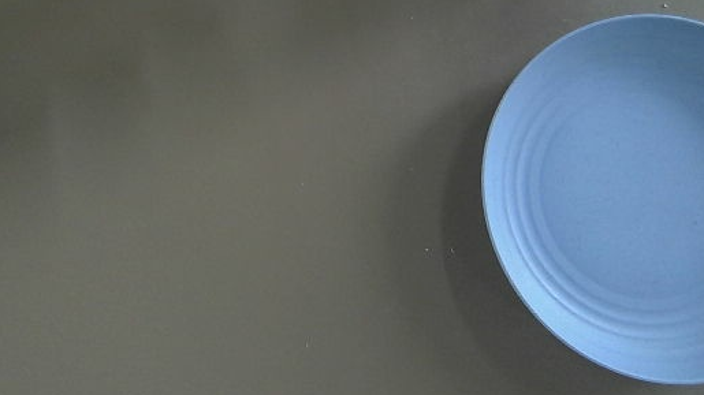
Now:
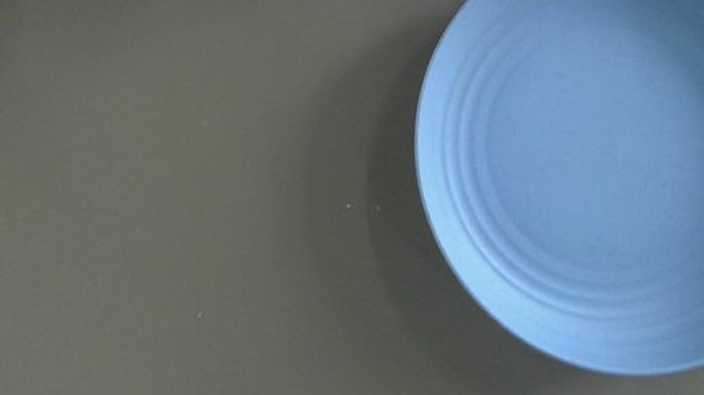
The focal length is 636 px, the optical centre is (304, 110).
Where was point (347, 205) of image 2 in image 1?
[426, 250]
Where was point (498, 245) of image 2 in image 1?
[556, 280]
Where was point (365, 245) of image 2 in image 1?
[443, 284]
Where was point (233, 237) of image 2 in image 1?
[331, 280]
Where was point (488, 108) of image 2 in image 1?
[539, 163]
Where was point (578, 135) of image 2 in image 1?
[618, 184]
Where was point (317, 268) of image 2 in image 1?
[404, 305]
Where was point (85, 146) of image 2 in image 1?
[205, 208]
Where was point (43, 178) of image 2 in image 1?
[172, 235]
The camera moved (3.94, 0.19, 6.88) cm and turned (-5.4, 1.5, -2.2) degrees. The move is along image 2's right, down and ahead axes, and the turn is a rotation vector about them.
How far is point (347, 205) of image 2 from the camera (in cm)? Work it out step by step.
Match in image 1: (426, 250)
Lens distortion: small
Without the rotation = (426, 250) rotated by (5.4, -1.5, 2.2) degrees = (403, 192)
Parallax in x = 403 - 347 = 56 px
Pixels from centre = 403 - 304 = 99 px
Depth = (focal length * move right - pixels from centre * move ahead) / parallax = (636 * 3.94 - 99 * 6.88) / 56 = (2505.84 - 681.12) / 56 = 1824.72 / 56 = 32.6 cm
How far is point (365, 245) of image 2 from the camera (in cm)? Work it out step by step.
Match in image 1: (443, 284)
Lens distortion: small
Without the rotation = (443, 284) rotated by (5.4, -1.5, 2.2) degrees = (417, 225)
Parallax in x = 417 - 365 = 52 px
Pixels from centre = 417 - 304 = 113 px
Depth = (focal length * move right - pixels from centre * move ahead) / parallax = (636 * 3.94 - 113 * 6.88) / 52 = (2505.84 - 777.44) / 52 = 1728.4 / 52 = 33.2 cm
